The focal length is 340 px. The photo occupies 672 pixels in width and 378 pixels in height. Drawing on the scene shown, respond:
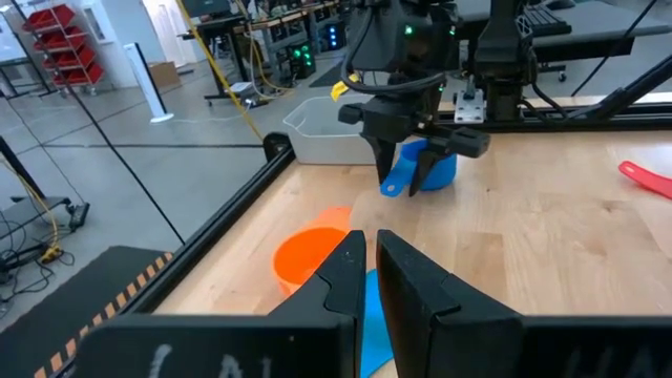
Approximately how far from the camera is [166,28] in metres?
5.50

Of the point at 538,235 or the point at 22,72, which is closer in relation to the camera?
the point at 538,235

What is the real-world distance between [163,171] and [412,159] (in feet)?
9.77

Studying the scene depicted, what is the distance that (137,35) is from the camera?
539.6cm

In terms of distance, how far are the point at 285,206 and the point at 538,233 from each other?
12.83 inches

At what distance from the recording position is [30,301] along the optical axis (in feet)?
5.73

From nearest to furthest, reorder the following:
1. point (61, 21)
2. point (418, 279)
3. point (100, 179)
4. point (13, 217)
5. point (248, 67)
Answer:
point (418, 279) → point (13, 217) → point (100, 179) → point (248, 67) → point (61, 21)

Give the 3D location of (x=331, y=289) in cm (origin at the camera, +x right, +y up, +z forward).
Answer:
(-0.1, -1.9, 6.8)

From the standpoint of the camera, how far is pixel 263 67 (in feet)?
15.49

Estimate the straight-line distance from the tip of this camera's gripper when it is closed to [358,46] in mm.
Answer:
259

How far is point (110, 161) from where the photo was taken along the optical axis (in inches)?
132.56

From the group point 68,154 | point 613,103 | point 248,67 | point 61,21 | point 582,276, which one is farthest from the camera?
point 61,21

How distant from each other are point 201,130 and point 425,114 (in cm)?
372.4

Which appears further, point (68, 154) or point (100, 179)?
point (68, 154)

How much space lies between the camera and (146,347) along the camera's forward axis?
35mm

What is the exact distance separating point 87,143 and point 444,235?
479.9 cm

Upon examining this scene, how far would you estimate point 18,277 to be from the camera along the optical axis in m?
1.95

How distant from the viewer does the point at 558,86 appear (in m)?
2.67

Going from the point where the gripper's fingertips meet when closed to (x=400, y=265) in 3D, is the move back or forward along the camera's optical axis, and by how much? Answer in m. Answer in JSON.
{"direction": "back", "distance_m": 0.029}

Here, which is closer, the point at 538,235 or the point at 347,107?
the point at 538,235

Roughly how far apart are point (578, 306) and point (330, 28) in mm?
5944

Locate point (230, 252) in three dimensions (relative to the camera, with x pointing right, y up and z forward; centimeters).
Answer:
(-13.6, -7.6, 42.8)

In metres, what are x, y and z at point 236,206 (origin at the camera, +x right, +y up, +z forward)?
(-0.148, -0.020, 0.494)

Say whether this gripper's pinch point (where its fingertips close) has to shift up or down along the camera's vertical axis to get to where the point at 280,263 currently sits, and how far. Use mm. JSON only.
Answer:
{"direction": "down", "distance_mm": 48}

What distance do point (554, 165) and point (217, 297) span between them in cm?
47.5

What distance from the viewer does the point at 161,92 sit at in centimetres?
550.3

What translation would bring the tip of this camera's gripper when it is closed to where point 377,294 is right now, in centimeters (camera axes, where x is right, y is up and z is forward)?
(2.3, -6.8, 18.0)
